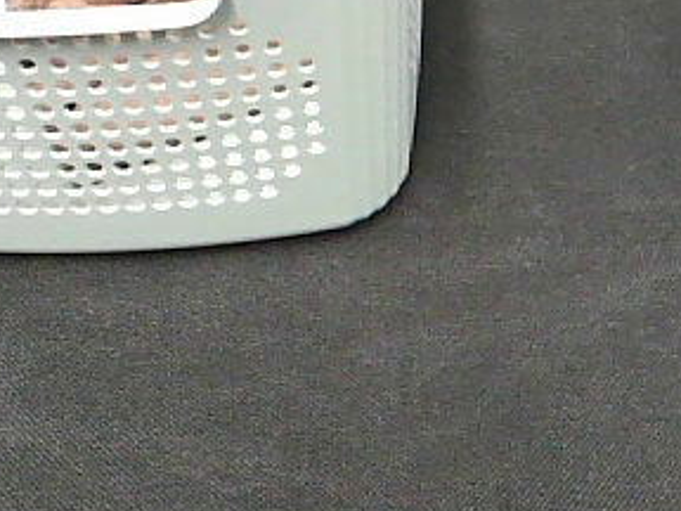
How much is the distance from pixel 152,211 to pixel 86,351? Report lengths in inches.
About 2.3 in apart.
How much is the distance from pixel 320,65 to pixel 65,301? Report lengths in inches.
About 5.8 in apart.
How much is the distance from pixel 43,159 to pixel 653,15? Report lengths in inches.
About 11.5 in apart.
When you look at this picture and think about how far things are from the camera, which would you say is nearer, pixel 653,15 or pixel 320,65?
Pixel 320,65, by the look of it.
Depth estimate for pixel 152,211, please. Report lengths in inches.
17.9 in, roughly.
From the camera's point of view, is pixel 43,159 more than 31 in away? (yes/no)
No
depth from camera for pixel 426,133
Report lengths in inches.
20.1 in from the camera.
